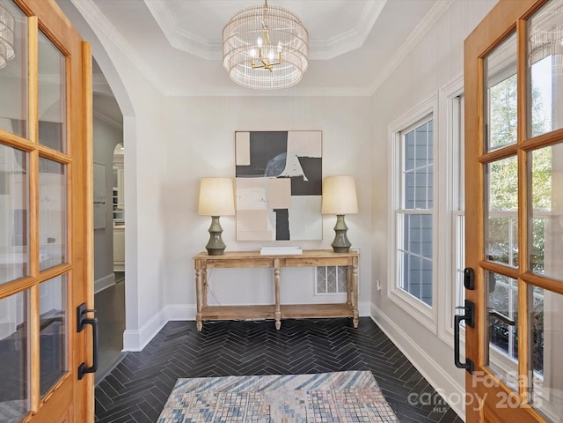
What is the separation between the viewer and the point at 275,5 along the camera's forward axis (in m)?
2.58

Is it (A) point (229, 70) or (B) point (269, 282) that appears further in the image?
(B) point (269, 282)

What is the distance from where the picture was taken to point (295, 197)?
3916 millimetres

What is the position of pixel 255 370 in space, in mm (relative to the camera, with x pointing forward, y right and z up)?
(2691, -226, -1380)

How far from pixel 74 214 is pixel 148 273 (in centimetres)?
242

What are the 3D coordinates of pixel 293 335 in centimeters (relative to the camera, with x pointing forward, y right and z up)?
(341, 13, -136)

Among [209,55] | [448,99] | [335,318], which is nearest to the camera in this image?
[448,99]

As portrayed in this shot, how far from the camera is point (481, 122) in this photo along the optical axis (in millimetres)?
1145

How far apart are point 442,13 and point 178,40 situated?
2.25 meters

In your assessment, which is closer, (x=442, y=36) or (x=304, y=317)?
(x=442, y=36)

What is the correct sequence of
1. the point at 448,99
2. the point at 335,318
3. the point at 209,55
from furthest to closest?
the point at 335,318
the point at 209,55
the point at 448,99

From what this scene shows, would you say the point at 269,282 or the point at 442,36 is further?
the point at 269,282

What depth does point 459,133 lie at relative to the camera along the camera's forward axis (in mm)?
2236

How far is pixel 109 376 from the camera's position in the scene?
2.62 metres

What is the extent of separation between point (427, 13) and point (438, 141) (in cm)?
99

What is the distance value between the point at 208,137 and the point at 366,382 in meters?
3.15

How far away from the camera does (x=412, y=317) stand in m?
2.84

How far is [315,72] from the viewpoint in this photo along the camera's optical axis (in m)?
3.45

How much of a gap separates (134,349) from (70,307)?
7.63ft

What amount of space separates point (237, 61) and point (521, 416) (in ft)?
8.08

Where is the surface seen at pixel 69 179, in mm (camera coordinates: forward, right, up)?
(1106, -759, 115)

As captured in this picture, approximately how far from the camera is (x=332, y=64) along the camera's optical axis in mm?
3285

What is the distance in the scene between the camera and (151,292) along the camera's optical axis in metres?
3.46
